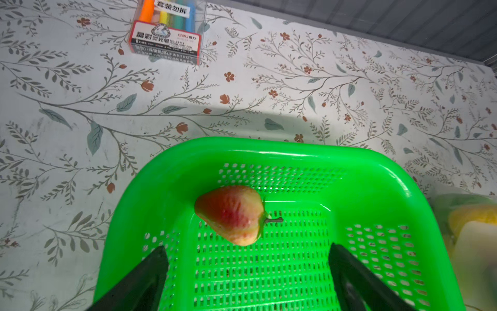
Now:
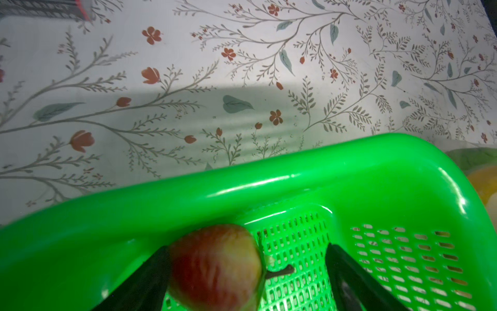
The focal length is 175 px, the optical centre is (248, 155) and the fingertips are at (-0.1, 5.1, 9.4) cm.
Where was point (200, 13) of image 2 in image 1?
[259, 67]
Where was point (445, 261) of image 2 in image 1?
[406, 248]
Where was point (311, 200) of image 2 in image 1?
[317, 199]
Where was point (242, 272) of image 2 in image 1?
[252, 209]
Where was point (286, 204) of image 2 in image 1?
[298, 196]
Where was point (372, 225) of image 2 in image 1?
[360, 224]
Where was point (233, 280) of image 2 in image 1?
[247, 211]
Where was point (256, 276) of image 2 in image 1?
[260, 213]
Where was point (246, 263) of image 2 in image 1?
[255, 205]
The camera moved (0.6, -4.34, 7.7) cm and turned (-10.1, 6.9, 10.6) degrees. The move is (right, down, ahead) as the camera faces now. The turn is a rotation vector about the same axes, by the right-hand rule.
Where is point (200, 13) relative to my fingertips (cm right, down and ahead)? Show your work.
Same point in image 1: (259, 67)
Lens distortion: small, but non-square pixels can throw off triangulation
Estimated depth ≈ 18.6 cm
Right of the camera ≈ -5.1 cm
Down from the camera ≈ -14.2 cm
From the fingertips = (right, down, depth) − fingertips = (-5.1, -14.2, 18.6) − (-0.1, 5.1, 9.4) = (-5.0, -19.3, 9.2) cm
Between the fingers? no
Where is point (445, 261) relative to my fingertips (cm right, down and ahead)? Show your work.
Same point in image 1: (406, 248)
Lens distortion: small
Without the rotation = (406, 248) rotated by (10.1, -6.9, -10.6) degrees = (373, 182)
Parallax in y = 182 − 261 = -79 px
Pixels from centre = 182 − 155 = 27 px
Depth = (focal length × move down − pixels from centre × move ahead) / parallax = (175 × (-4.34) − 27 × 7.7) / (-79) = (-759.5 − 207.9) / (-79) = -967.4 / (-79) = 12.2 cm
Right of the camera ≈ 13.9 cm
Down from the camera ≈ 6.9 cm
From the fingertips = (right, down, depth) − fingertips = (13.9, 6.9, 12.2) − (-0.1, 5.1, 9.4) = (14.0, 1.8, 2.8) cm
Between the fingers? no
